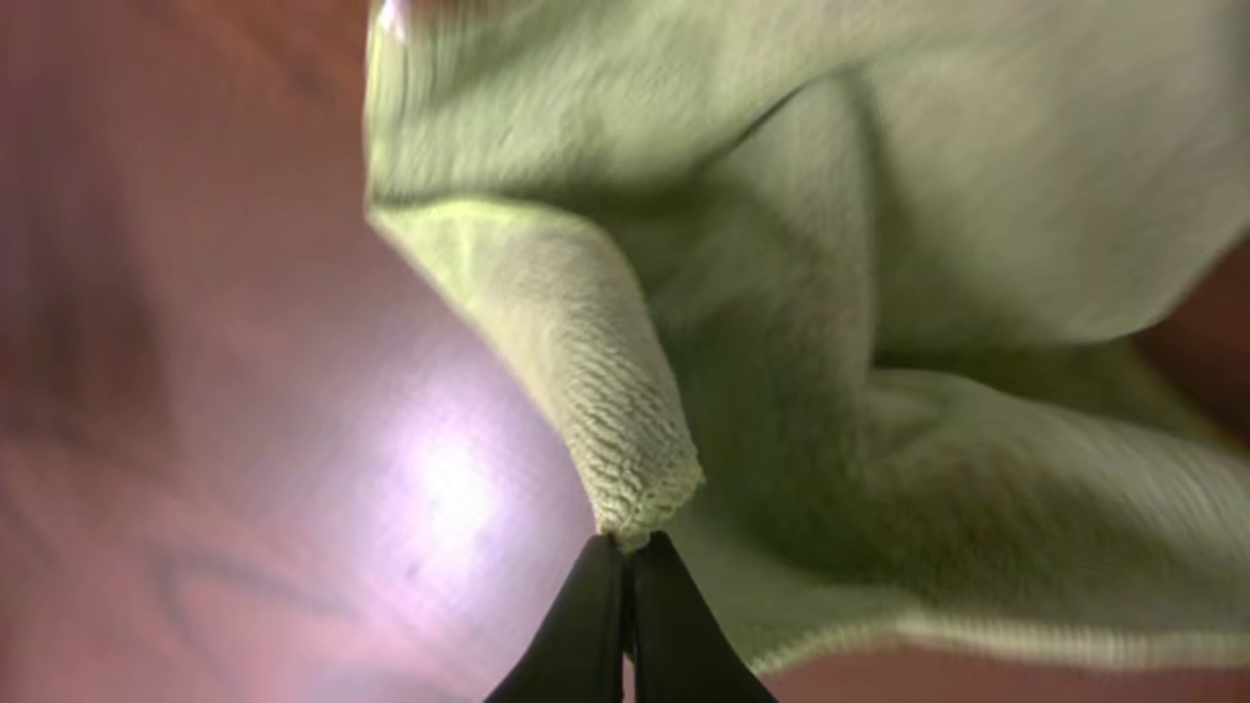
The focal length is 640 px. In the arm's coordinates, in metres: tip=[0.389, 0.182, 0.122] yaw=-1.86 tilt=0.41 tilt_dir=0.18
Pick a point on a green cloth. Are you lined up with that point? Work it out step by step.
Green cloth: at (805, 225)
Where the gripper would land: (691, 429)
Offset right in the image: about 0.035 m
Offset up in the image: about 0.067 m
Image right, in the arm's axes = (cos(yaw), sin(yaw)) = (cos(-1.86), sin(-1.86)) = (-0.285, -0.958)
Image up, in the arm's axes = (-sin(yaw), cos(yaw)) = (0.958, -0.285)
Move = offset right * image right + offset up * image up = 0.035 * (-0.285, -0.958) + 0.067 * (0.958, -0.285) = (0.054, -0.053) m
Target = tip + move = (0.389, 0.182) + (0.054, -0.053) = (0.443, 0.129) m
Distance to move = sqrt(0.054^2 + (-0.053)^2) = 0.076 m
Lined up (within 0.02 m)? 0.076 >= 0.02, so no
